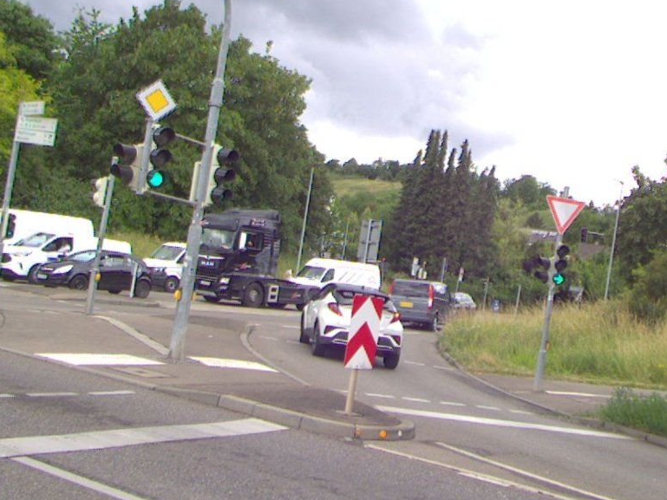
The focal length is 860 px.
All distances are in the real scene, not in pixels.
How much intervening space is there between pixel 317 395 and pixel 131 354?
3.76 m

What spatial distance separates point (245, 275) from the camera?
3359 centimetres

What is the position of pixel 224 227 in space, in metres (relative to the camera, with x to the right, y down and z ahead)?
(-4.12, -0.80, 33.57)

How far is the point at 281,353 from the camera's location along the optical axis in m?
16.8

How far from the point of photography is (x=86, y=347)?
13.0 meters

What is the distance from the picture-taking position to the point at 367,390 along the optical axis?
12.9 meters

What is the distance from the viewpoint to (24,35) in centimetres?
6632

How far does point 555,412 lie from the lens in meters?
15.0

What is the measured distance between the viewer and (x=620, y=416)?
532 inches

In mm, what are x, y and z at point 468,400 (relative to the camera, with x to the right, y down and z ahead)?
(2316, 2469, 14292)

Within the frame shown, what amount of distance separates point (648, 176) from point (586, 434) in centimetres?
3495

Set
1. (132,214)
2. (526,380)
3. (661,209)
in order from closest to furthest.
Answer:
(526,380) < (661,209) < (132,214)

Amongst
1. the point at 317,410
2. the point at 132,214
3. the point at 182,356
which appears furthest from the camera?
the point at 132,214

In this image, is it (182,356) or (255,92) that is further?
(255,92)

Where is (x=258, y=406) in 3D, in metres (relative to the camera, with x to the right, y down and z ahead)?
(-0.76, 1.57, 8.95)

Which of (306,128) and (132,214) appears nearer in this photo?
(132,214)

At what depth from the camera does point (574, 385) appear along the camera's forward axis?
1936 centimetres

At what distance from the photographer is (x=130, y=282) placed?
98.1ft

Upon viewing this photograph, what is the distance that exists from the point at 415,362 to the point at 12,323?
9084 millimetres

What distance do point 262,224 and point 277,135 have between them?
97.9 feet

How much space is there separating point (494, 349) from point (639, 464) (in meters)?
13.4

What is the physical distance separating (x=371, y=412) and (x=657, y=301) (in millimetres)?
19594
